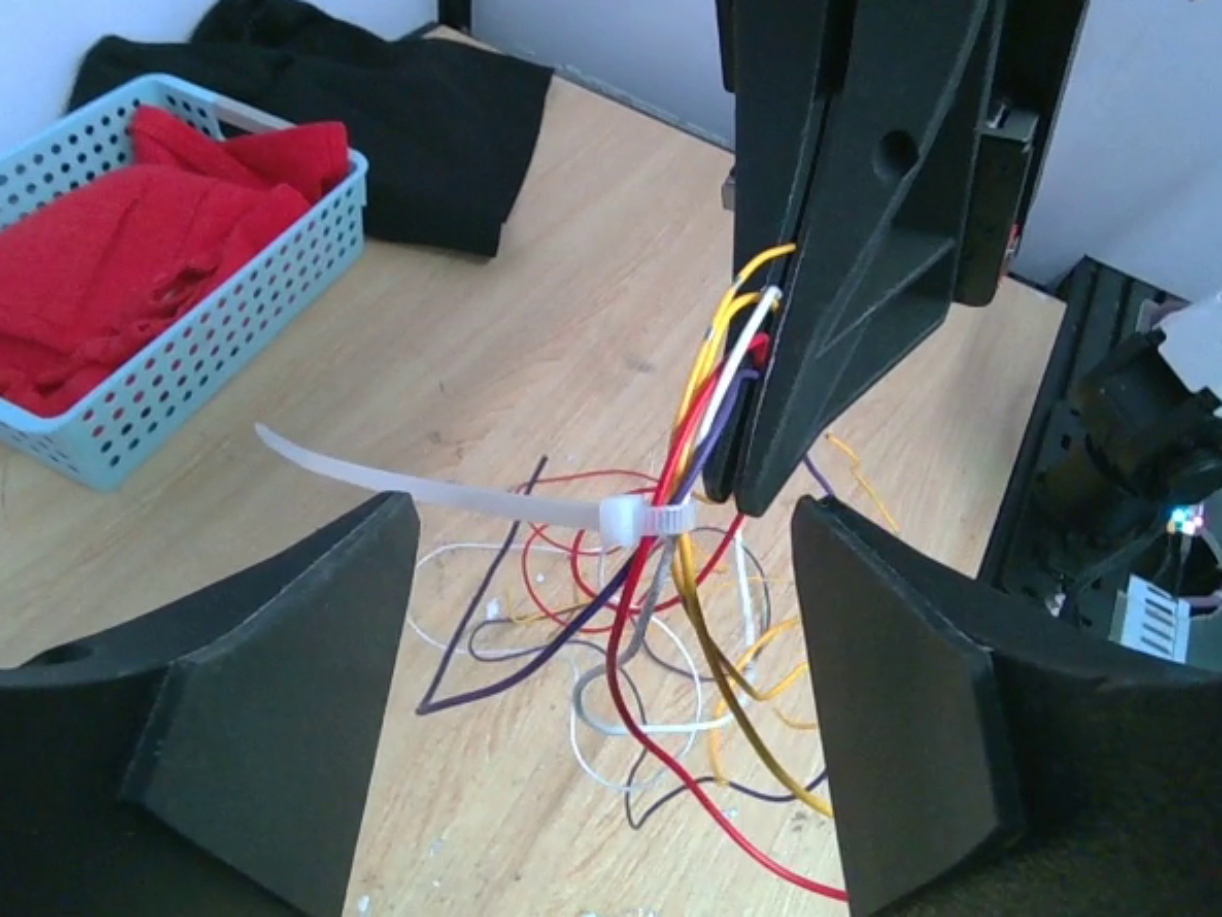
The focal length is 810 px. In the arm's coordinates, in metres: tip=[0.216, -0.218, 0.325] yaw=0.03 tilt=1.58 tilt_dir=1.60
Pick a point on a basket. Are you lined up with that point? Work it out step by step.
Basket: pixel (124, 421)
Where the gripper would land if lowered vertically: (522, 883)
Error right in the image: about -0.248 m
Error up in the image: about 0.224 m
Image right, in the arm's axes = (cos(yaw), sin(yaw)) = (cos(0.03), sin(0.03)) = (1.000, 0.030)
Image up, in the arm's axes = (-sin(yaw), cos(yaw)) = (-0.030, 1.000)
Move = error right * image right + error up * image up = -0.248 * (1.000, 0.030) + 0.224 * (-0.030, 1.000) = (-0.255, 0.217) m
Goal = tip + move = (0.216, -0.218) + (-0.255, 0.217) = (-0.039, -0.001) m
Length of the move = sqrt((-0.255)^2 + 0.217^2) = 0.335 m
Lined up (within 0.02 m)? 0.335 >= 0.02, so no
